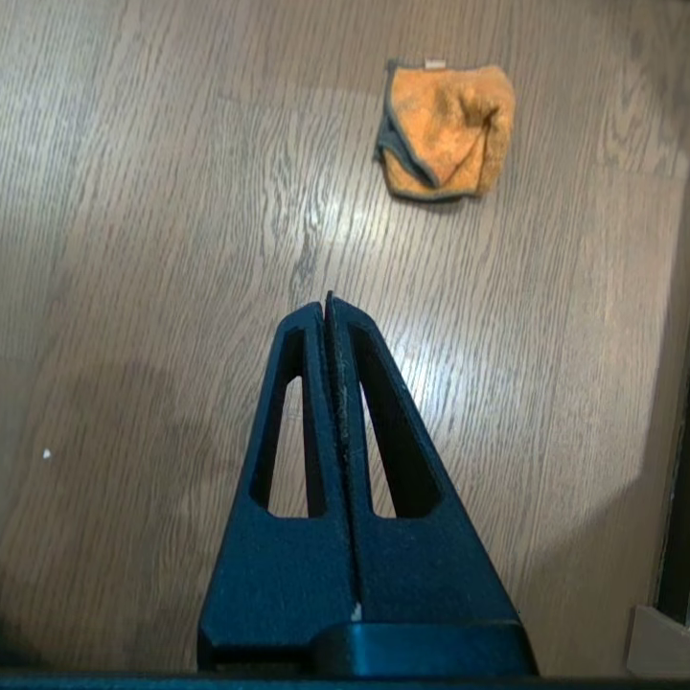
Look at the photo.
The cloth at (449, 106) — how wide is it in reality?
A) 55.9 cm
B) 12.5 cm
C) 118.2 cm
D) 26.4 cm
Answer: B) 12.5 cm
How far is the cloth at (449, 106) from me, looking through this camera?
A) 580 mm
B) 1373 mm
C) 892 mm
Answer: A) 580 mm
